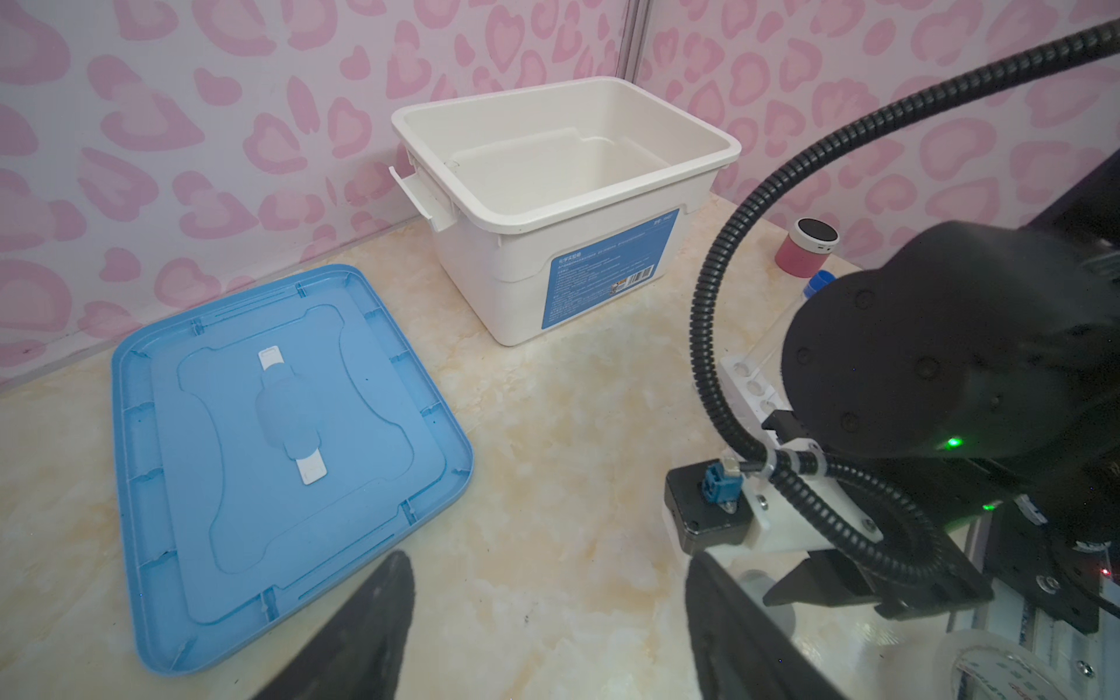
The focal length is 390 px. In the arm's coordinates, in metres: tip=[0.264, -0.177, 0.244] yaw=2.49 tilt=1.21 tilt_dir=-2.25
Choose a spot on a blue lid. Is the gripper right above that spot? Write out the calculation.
Blue lid: at (293, 448)
Spot straight below the gripper: (515, 677)
Gap right in the image ≈ -0.206 m
Gap up in the image ≈ 0.153 m
Image right, in the arm's axes = (cos(yaw), sin(yaw)) = (cos(2.49), sin(2.49)) = (-0.795, 0.606)
Image up, in the arm's axes = (-sin(yaw), cos(yaw)) = (-0.606, -0.795)
Move = gap right × image right + gap up × image up = -0.206 × (-0.795, 0.606) + 0.153 × (-0.606, -0.795) = (0.071, -0.246) m
Goal = tip + move = (0.264, -0.177) + (0.071, -0.246) = (0.335, -0.423) m
Distance to move = √(0.071² + (-0.246)²) = 0.256 m
Lined up (within 0.02 m)? 0.256 ≥ 0.02, so no
